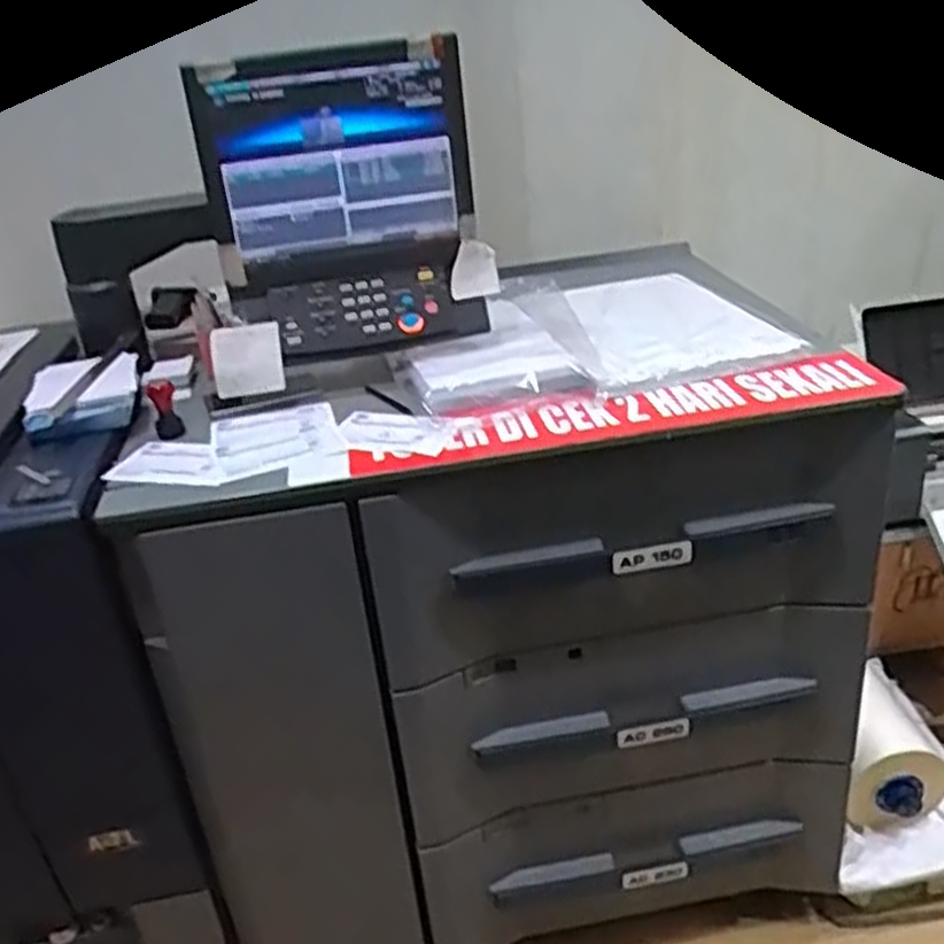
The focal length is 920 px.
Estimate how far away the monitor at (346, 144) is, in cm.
122.5
